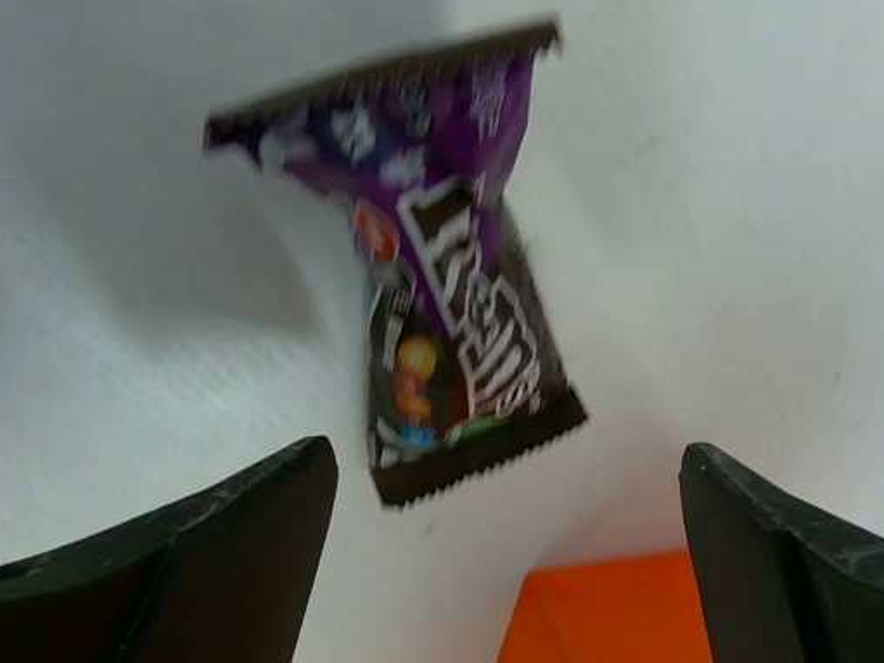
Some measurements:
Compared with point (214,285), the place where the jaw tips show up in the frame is lower.
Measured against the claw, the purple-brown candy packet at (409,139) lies left.
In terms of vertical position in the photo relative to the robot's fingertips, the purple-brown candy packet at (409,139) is further up.
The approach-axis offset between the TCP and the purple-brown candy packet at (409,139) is 2 centimeters.
